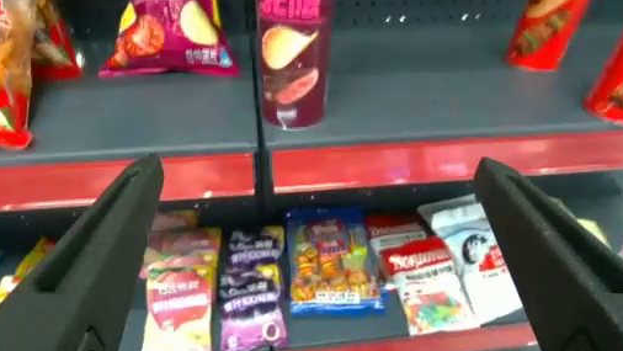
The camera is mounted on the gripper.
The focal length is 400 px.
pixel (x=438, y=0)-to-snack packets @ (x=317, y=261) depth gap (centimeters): 12.6
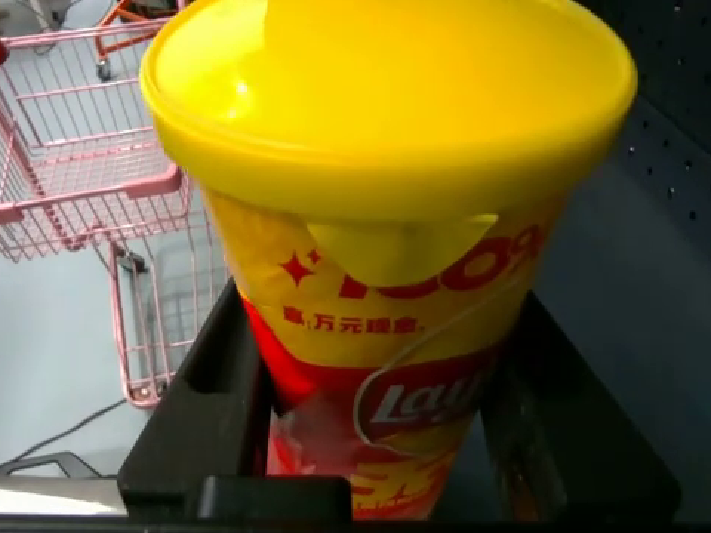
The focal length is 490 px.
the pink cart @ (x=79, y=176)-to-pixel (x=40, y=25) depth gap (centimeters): 138.6
